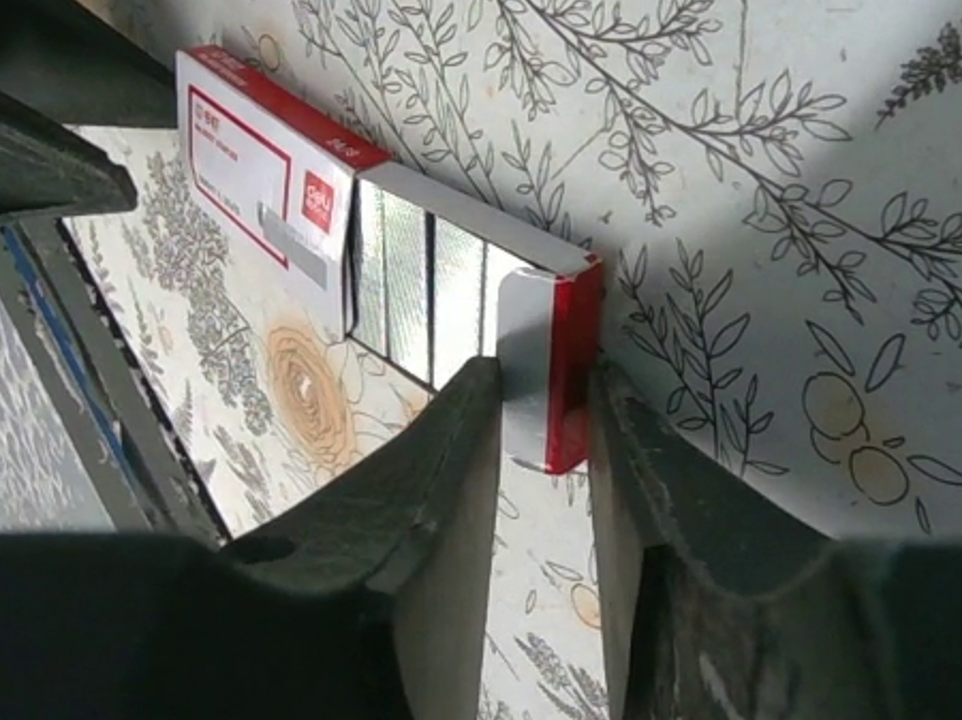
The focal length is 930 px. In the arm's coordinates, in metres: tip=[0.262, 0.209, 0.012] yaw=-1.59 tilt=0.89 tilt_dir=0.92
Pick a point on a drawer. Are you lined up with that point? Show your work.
Drawer: pixel (554, 351)
Going straight down, the gripper lands at: (544, 378)
Error right in the image ≈ 0.004 m
Error up in the image ≈ 0.006 m
Image right, in the arm's axes = (cos(yaw), sin(yaw)) = (cos(-1.59), sin(-1.59)) = (-0.019, -1.000)
Image up, in the arm's axes = (-sin(yaw), cos(yaw)) = (1.000, -0.019)
Move = error right · image right + error up · image up = 0.004 · (-0.019, -1.000) + 0.006 · (1.000, -0.019) = (0.006, -0.004) m
Target = tip + move = (0.262, 0.209) + (0.006, -0.004) = (0.268, 0.205) m
Distance to move = √(0.006² + (-0.004)²) = 0.007 m
Lined up (within 0.02 m)? 0.007 < 0.02, so yes
